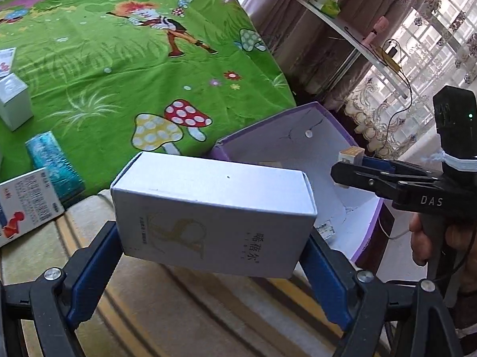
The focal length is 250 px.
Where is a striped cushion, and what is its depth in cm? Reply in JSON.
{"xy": [173, 320], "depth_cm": 10.4}
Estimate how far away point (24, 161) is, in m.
0.203
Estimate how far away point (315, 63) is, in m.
1.582
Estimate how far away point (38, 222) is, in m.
0.148
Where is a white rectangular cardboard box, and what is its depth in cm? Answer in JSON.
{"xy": [213, 208], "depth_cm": 8.8}
